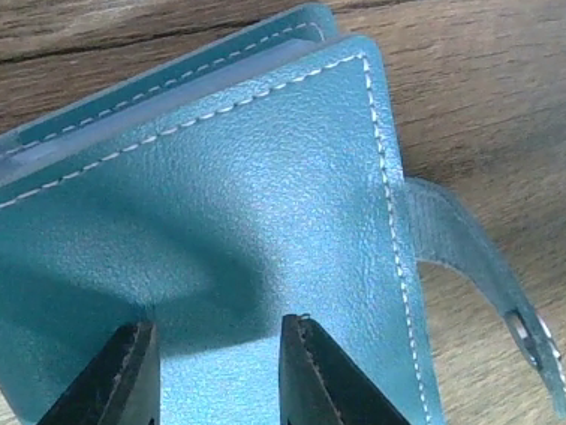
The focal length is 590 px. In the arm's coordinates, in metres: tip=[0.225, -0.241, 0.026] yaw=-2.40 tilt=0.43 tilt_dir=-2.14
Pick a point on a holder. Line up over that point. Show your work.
Holder: at (211, 211)
Going straight down, the gripper lands at: (213, 343)
Error right in the image ≈ 0.001 m
Error up in the image ≈ 0.025 m
Image right, in the arm's axes = (cos(yaw), sin(yaw)) = (cos(-2.40), sin(-2.40)) = (-0.737, -0.675)
Image up, in the arm's axes = (-sin(yaw), cos(yaw)) = (0.675, -0.737)
Move = error right × image right + error up × image up = 0.001 × (-0.737, -0.675) + 0.025 × (0.675, -0.737) = (0.016, -0.019) m
New position = tip + move = (0.225, -0.241) + (0.016, -0.019) = (0.241, -0.260) m
Distance to move = √(0.016² + (-0.019)²) = 0.025 m
Lined up before the move (within 0.02 m)? 0.025 ≥ 0.02, so no
